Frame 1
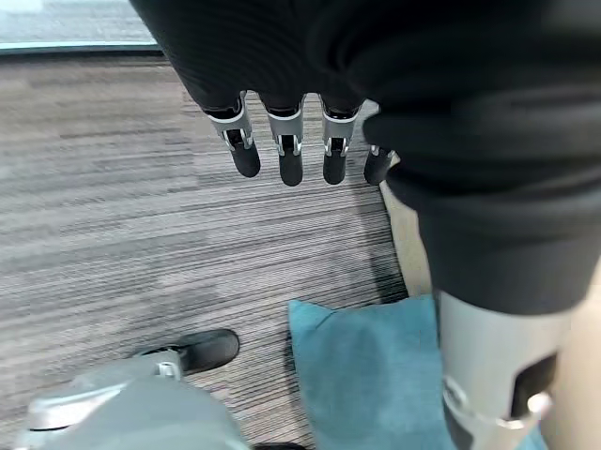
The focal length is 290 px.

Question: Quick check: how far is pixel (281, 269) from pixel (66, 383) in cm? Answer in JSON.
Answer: {"value_cm": 40.0}

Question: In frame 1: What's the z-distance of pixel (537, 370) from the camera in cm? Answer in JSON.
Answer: {"value_cm": 6.6}

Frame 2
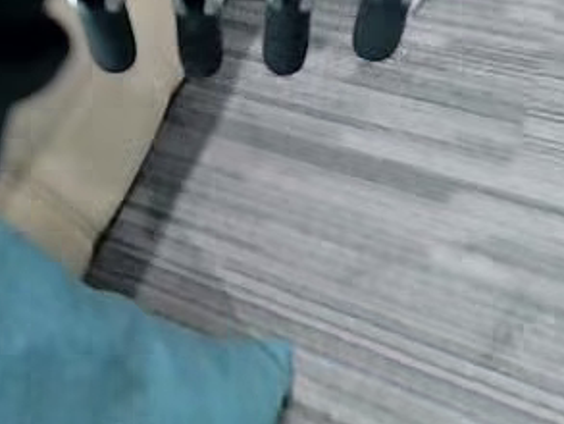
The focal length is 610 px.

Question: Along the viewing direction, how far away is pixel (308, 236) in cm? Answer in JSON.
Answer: {"value_cm": 69.4}

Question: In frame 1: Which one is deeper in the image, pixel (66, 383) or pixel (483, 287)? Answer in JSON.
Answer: {"value": "pixel (66, 383)"}

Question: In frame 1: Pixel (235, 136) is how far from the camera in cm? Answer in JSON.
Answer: {"value_cm": 15.3}

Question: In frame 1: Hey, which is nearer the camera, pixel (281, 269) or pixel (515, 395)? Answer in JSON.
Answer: {"value": "pixel (515, 395)"}

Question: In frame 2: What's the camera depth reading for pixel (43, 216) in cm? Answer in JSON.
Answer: {"value_cm": 63.9}

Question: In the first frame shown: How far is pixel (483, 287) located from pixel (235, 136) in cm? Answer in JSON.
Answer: {"value_cm": 13.4}

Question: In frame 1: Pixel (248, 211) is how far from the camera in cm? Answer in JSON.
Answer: {"value_cm": 60.5}

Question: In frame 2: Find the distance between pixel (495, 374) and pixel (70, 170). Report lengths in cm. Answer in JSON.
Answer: {"value_cm": 48.6}

